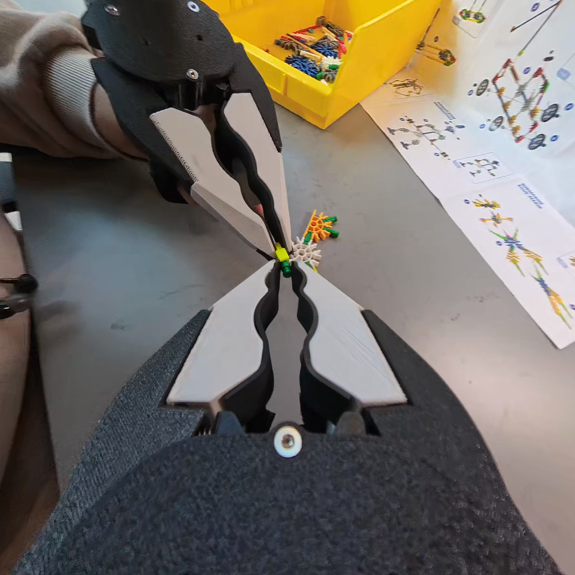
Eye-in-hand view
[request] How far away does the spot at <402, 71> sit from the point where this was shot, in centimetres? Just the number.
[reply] 41.0
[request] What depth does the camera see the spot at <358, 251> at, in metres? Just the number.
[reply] 0.244
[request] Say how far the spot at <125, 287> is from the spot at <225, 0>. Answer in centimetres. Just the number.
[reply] 38.3
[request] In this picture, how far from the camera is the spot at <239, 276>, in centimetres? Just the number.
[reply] 21.7
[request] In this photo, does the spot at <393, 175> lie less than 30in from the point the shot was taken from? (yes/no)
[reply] yes
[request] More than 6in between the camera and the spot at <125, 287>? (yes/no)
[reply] yes
